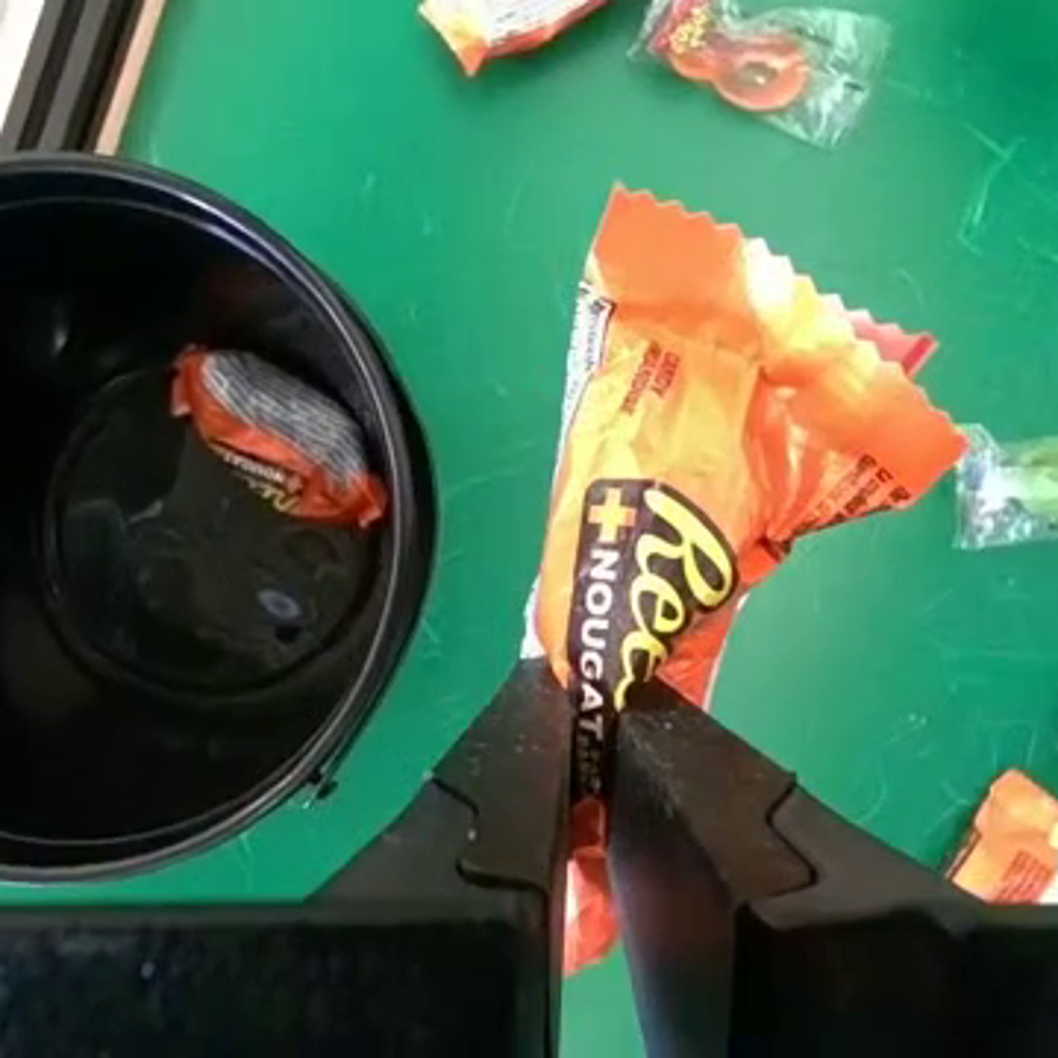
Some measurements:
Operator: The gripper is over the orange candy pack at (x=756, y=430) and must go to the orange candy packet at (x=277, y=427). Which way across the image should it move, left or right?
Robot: left
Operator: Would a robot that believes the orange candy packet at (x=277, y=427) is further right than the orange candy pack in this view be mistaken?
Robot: yes
